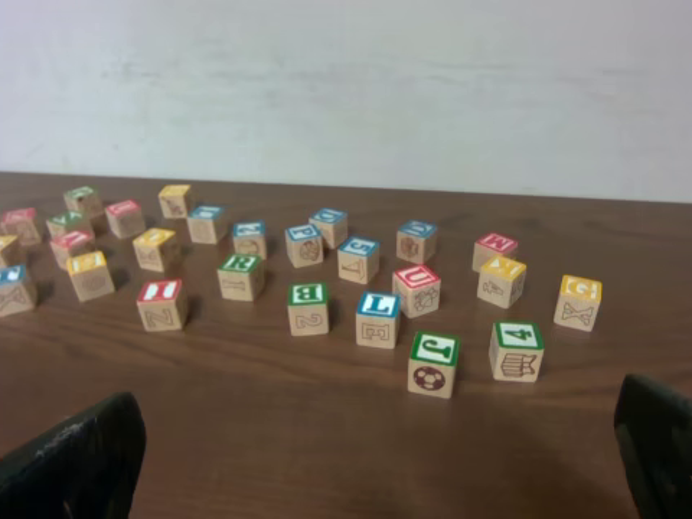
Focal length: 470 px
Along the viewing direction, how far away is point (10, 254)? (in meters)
0.469 meters
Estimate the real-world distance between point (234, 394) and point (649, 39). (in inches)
21.5 inches
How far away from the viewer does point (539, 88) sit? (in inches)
20.8 inches
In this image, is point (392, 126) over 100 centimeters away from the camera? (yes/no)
no
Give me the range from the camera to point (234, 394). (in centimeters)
32.6 centimeters
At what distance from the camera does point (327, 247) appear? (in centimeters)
49.0 centimeters
